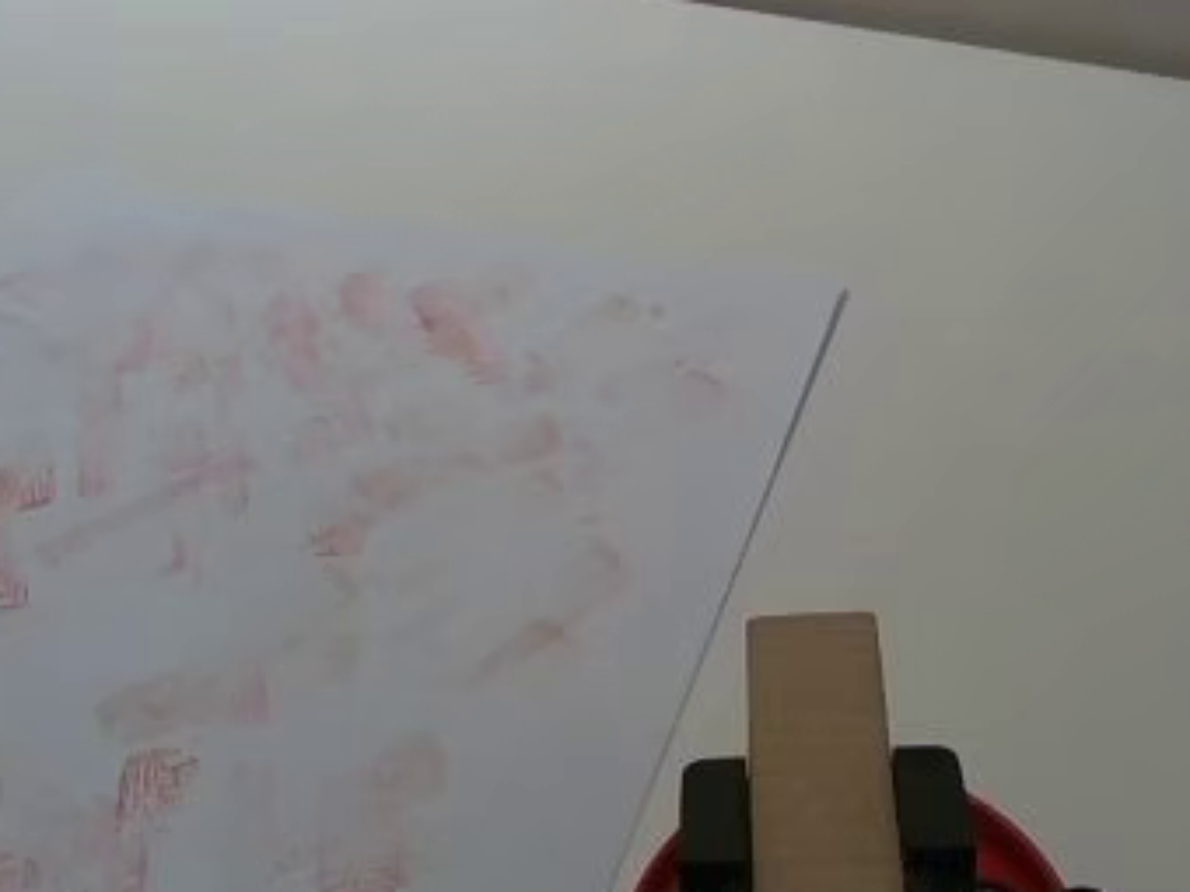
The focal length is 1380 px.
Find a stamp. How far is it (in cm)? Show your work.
Location: (824, 757)
Opposite edges: (752, 826), (898, 822)
Apparent span = sqrt((898 - 752)**2 + (826 - 822)**2) = 146 px
True span ~ 1.7 cm
Distance = focal length * true span / apparent span = 1380 * 1.7 / 146 = 16.1 cm
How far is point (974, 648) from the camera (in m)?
0.241
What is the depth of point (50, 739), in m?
0.221
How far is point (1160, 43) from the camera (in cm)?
44.7
